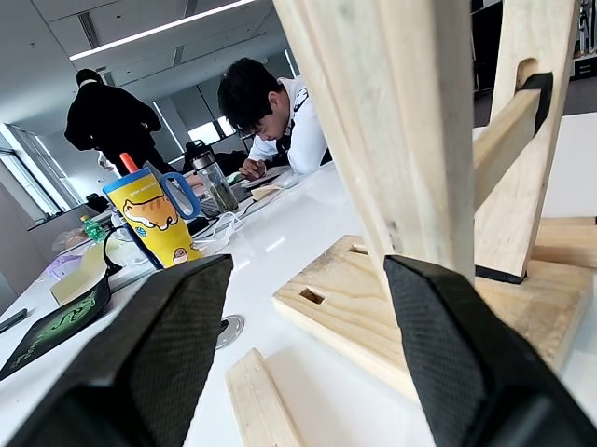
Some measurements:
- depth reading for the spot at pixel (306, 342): 0.270 meters.
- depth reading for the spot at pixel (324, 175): 0.799 meters.
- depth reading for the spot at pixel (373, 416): 0.188 meters.
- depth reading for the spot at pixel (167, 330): 0.062 meters.
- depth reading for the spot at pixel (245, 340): 0.308 meters.
